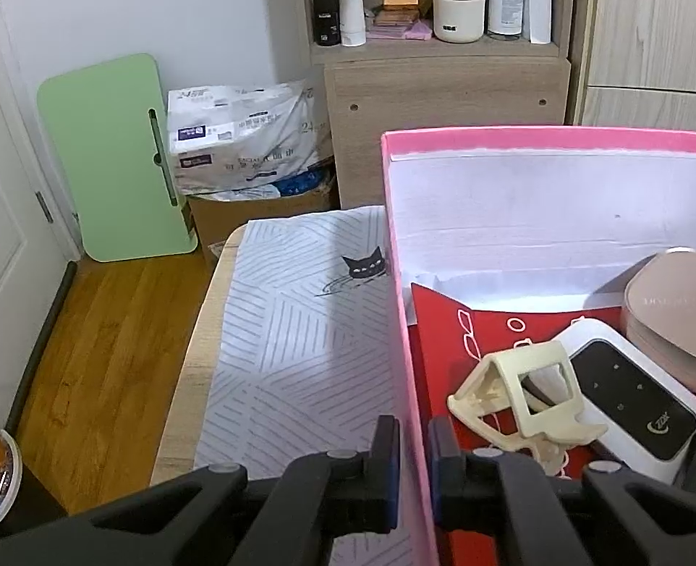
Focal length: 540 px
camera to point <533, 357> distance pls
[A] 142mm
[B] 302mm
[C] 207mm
C
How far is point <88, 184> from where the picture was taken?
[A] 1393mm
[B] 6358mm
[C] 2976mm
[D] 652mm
A
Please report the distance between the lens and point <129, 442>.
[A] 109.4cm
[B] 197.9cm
A
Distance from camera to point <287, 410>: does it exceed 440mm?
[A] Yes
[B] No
B
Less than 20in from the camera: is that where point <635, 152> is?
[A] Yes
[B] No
A
